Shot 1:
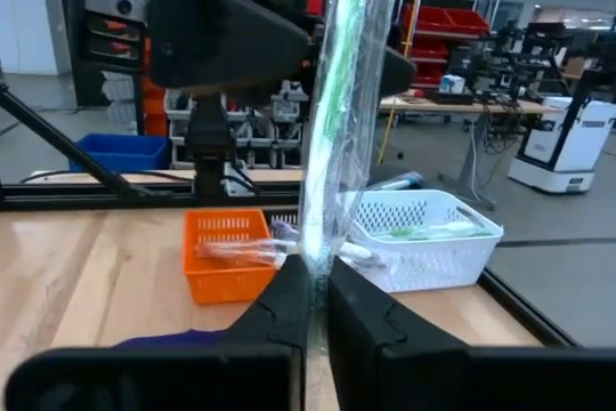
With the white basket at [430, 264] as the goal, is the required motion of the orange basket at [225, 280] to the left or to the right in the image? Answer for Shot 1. Right
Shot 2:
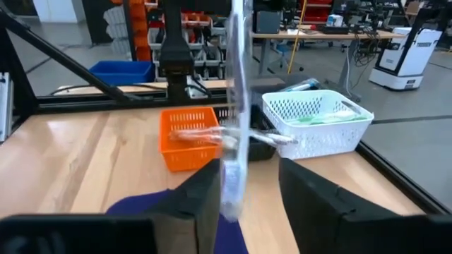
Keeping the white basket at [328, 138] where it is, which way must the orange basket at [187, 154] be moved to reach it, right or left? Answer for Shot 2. Right
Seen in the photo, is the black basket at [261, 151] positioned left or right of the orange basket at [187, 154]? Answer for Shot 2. Right
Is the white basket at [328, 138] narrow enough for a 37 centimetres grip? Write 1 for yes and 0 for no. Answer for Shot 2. 1
